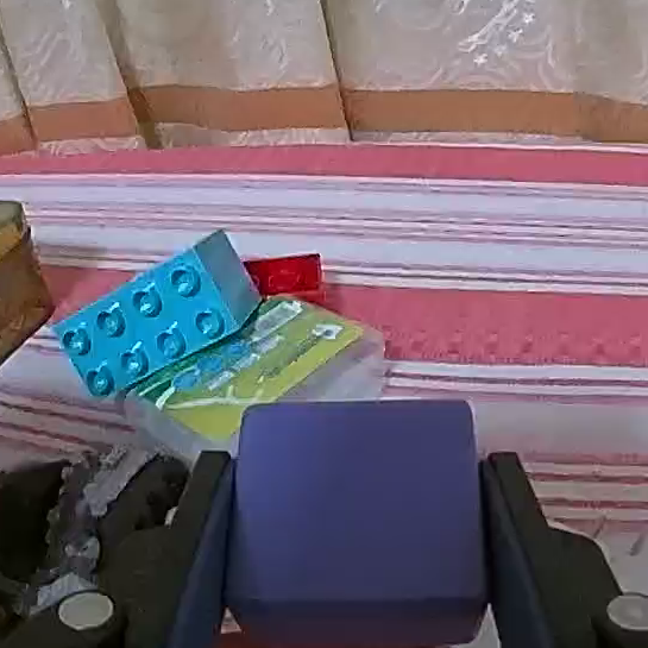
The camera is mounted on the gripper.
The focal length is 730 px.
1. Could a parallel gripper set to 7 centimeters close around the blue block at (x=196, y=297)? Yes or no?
yes
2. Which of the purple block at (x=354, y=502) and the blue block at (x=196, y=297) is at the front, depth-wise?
the purple block
